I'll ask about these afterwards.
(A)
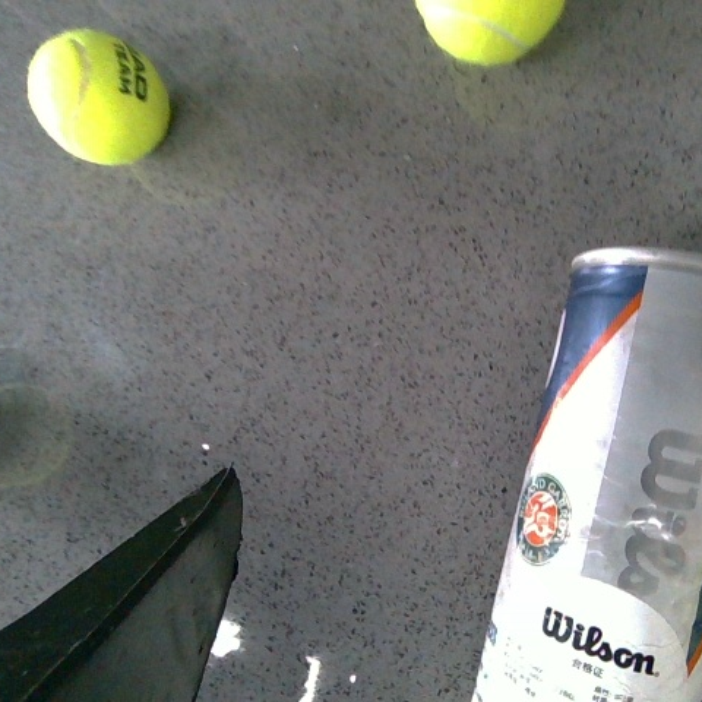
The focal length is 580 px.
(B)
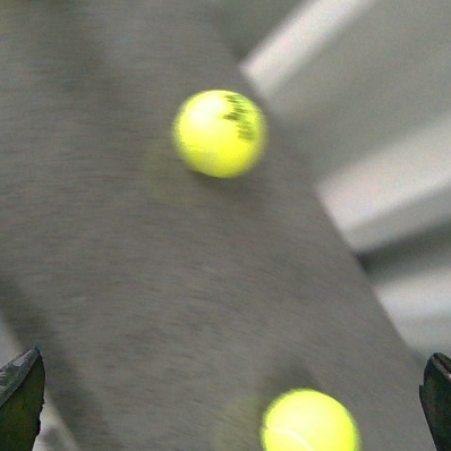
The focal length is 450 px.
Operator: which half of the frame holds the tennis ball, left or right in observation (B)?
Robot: right
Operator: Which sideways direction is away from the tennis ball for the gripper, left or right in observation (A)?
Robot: right
